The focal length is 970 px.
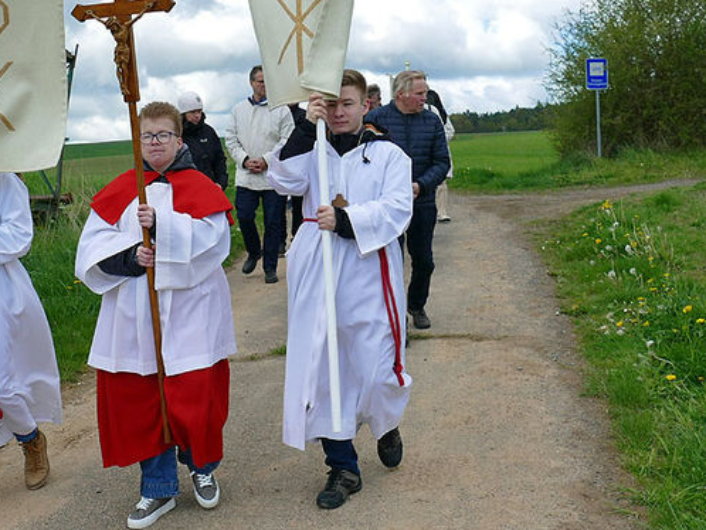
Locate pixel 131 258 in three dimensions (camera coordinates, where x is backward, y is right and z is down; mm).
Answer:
(-4615, -1071, -28)

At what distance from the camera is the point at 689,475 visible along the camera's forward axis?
15.4 ft

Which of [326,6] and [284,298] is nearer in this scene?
[326,6]

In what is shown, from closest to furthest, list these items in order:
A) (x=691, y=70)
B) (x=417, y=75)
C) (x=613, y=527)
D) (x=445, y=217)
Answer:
(x=613, y=527) → (x=417, y=75) → (x=445, y=217) → (x=691, y=70)

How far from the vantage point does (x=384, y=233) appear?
15.8 feet

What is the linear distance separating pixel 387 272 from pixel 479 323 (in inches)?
128

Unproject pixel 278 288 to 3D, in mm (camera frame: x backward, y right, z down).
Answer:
(-9883, -760, 235)

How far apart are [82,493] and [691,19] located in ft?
82.7

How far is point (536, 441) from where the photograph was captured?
17.7 feet

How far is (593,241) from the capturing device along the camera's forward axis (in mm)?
10711

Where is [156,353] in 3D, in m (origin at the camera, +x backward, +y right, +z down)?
(-4.57, -0.93, 0.42)

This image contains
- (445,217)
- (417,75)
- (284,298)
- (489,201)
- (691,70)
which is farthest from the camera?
(691,70)

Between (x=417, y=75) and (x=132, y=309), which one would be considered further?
(x=417, y=75)

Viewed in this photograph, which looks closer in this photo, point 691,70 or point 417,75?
point 417,75

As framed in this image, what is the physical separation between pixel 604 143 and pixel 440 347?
2121 cm

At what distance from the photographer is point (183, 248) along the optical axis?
4575 millimetres

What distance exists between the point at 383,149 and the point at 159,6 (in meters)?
1.36

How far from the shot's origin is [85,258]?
15.1ft

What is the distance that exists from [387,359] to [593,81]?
17.0 meters

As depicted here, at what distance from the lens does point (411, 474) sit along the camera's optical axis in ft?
16.5

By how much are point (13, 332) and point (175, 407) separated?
1056 millimetres

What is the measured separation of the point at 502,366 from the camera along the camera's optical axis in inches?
270

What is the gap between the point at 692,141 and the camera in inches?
1043
